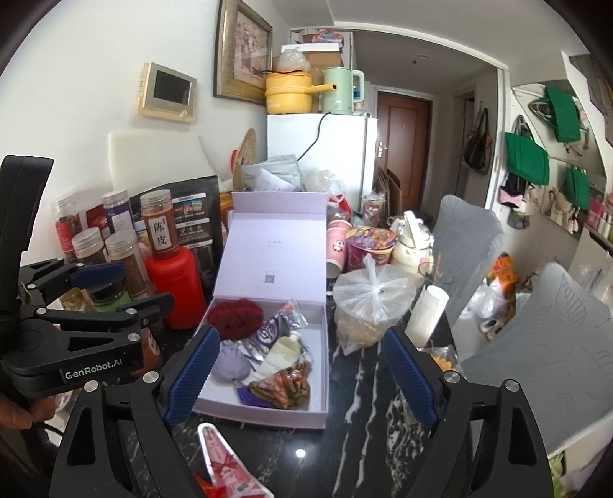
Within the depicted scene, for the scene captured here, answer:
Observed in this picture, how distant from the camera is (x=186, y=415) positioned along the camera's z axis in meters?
0.074

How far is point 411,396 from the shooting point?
0.082m

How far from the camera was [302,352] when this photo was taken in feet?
1.256

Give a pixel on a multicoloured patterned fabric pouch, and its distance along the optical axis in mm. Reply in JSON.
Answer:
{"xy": [286, 389], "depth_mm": 297}

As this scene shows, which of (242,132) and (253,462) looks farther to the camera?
(242,132)

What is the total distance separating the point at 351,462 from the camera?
0.749 feet

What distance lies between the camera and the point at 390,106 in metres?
2.958

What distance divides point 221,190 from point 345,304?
1.829ft

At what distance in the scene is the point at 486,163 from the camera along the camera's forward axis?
142.1 centimetres

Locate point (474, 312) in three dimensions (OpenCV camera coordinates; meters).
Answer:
(1.314, 0.383, 1.415)

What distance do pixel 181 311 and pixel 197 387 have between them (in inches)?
14.64

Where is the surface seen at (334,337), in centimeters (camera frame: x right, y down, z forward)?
(6.3, 14.7, 43.8)

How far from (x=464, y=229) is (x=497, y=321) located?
117.0cm

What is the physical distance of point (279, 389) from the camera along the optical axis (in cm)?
29.6

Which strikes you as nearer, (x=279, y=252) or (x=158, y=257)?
(x=158, y=257)

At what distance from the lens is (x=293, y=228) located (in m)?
0.526

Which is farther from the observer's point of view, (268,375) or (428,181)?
(428,181)

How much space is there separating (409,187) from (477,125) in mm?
2082
